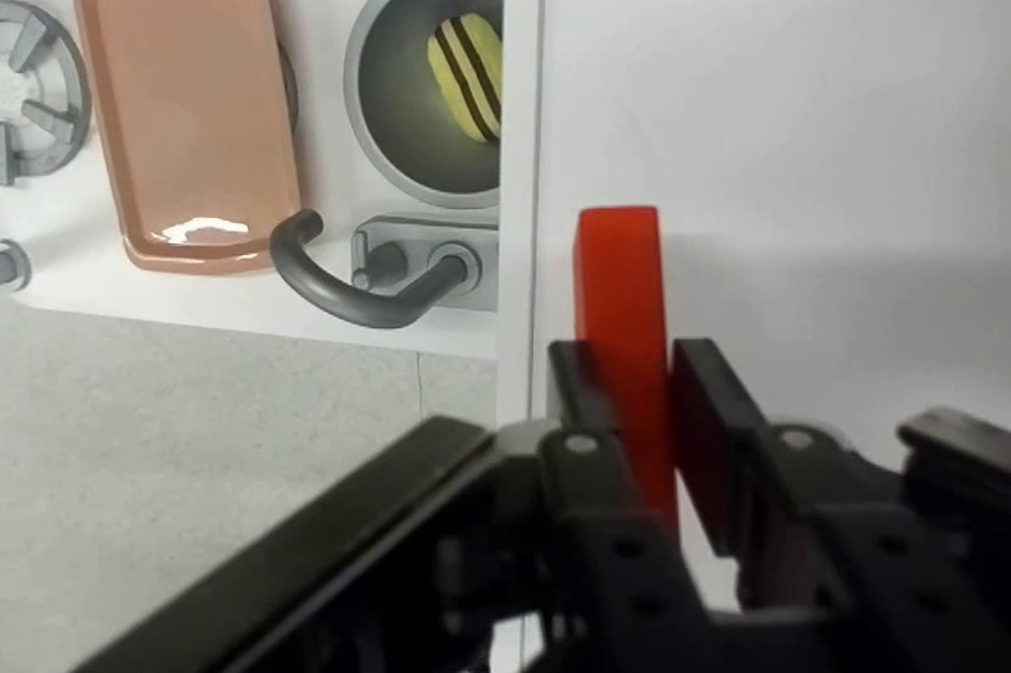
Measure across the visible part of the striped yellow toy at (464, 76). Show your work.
Actual span ≈ 8.0 cm
Endpoints: (464, 14), (464, 132)
Apparent span = 132 − 14 = 118 px
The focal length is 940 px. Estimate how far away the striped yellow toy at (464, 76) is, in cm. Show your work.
Distance = focal length × actual span / apparent span = 940 × 8.0 / 118 = 63.7 cm
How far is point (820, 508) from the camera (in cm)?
10.8
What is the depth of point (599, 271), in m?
0.17
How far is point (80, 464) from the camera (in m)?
1.43
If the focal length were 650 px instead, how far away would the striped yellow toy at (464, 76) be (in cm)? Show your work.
Distance = focal length × actual span / apparent span = 650 × 8.0 / 118 = 44.1 cm
